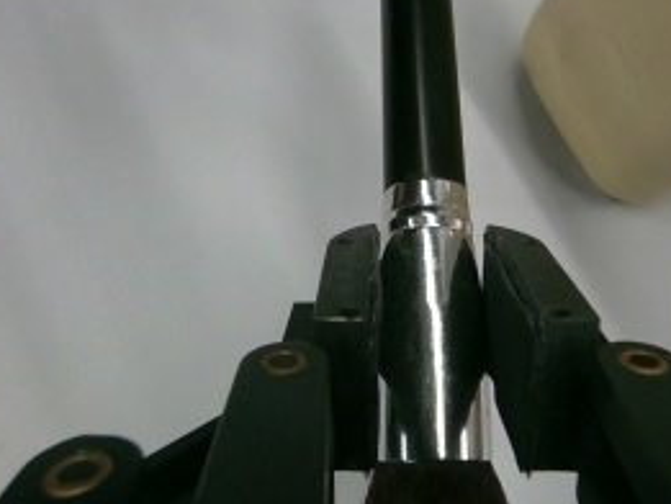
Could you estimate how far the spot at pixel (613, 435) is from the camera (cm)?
6.0
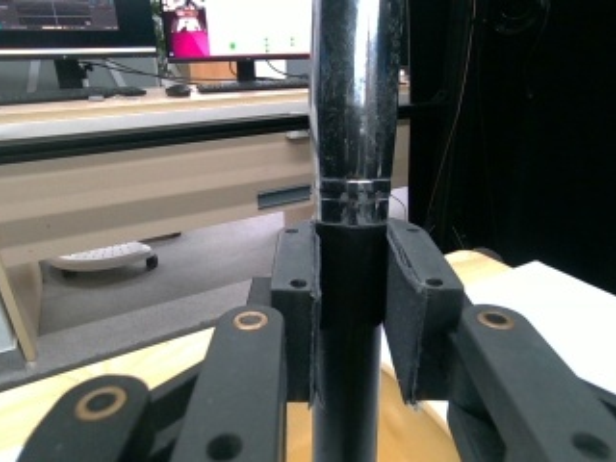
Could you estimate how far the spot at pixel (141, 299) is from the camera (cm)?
162.0
